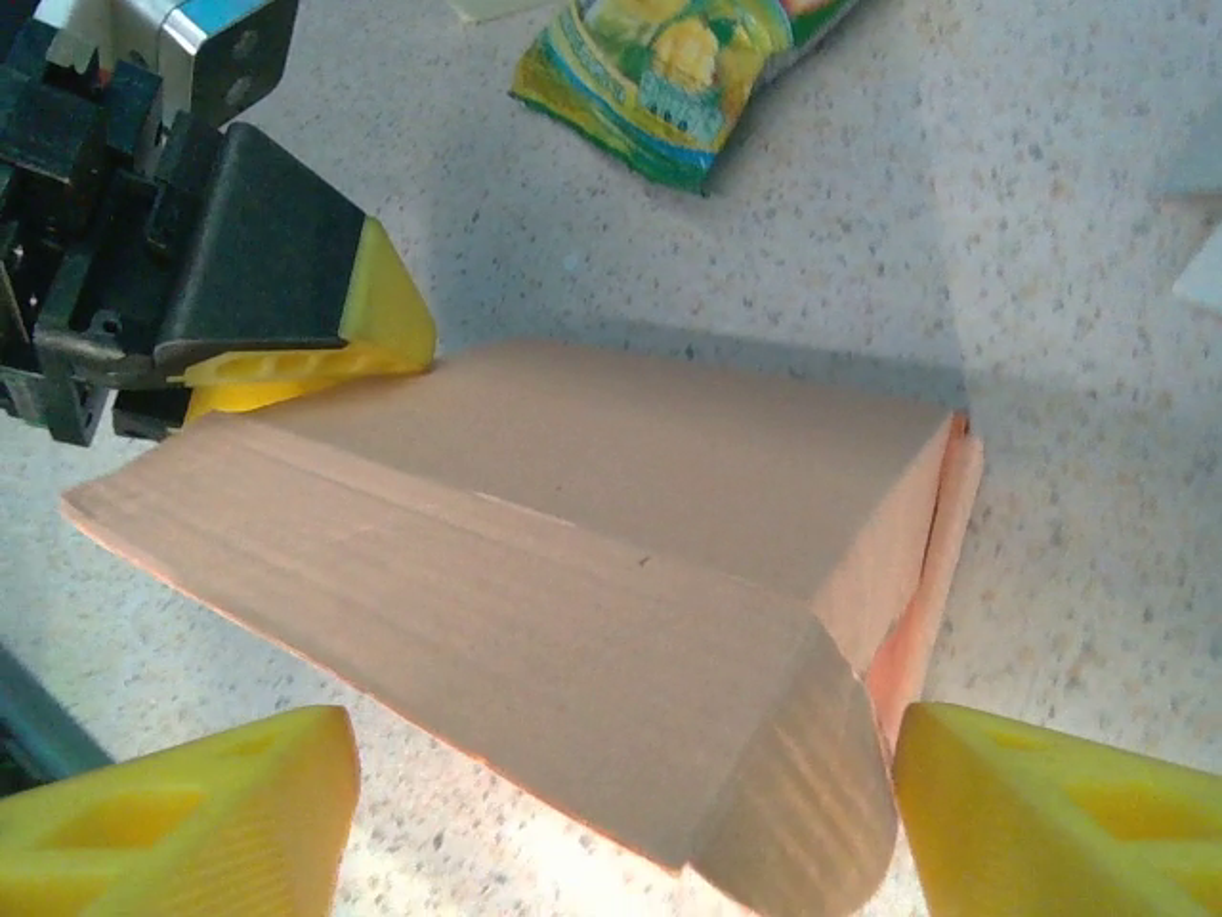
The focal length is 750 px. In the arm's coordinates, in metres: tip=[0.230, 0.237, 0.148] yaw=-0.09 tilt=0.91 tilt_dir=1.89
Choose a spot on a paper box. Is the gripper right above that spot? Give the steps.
Paper box: at (631, 574)
Going straight down, the gripper lands at: (625, 743)
Gap right in the image ≈ -0.002 m
Gap up in the image ≈ 0.023 m
Image right, in the arm's axes = (cos(yaw), sin(yaw)) = (cos(-0.09), sin(-0.09)) = (0.996, -0.090)
Image up, in the arm's axes = (-sin(yaw), cos(yaw)) = (0.090, 0.996)
Move = gap right · image right + gap up · image up = -0.002 · (0.996, -0.090) + 0.023 · (0.090, 0.996) = (0.000, 0.023) m
New position = tip + move = (0.230, 0.237) + (0.000, 0.023) = (0.230, 0.260) m
Distance to move = √(0.000² + 0.023²) = 0.023 m
Lined up (within 0.02 m)? 0.023 ≥ 0.02, so no
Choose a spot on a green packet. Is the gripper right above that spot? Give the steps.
Green packet: at (655, 77)
Going straight down, the gripper lands at: (625, 743)
Gap right in the image ≈ -0.034 m, ignoring height (the point only appears right of the landing spot because of the viewpoint)
Gap up in the image ≈ 0.220 m
Image right, in the arm's axes = (cos(yaw), sin(yaw)) = (cos(-0.09), sin(-0.09)) = (0.996, -0.090)
Image up, in the arm's axes = (-sin(yaw), cos(yaw)) = (0.090, 0.996)
Move = gap right · image right + gap up · image up = -0.034 · (0.996, -0.090) + 0.220 · (0.090, 0.996) = (-0.014, 0.222) m
New position = tip + move = (0.230, 0.237) + (-0.014, 0.222) = (0.216, 0.459) m
Distance to move = √((-0.014)² + 0.222²) = 0.222 m
Lined up (within 0.02 m)? 0.222 ≥ 0.02, so no
